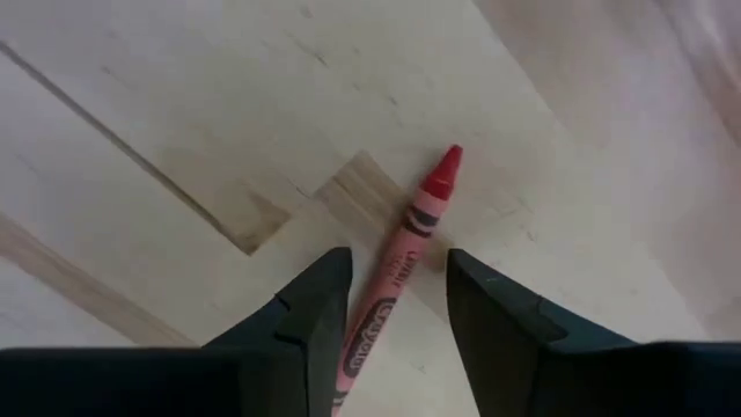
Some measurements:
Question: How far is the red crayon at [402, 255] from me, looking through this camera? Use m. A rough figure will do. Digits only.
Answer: 0.10

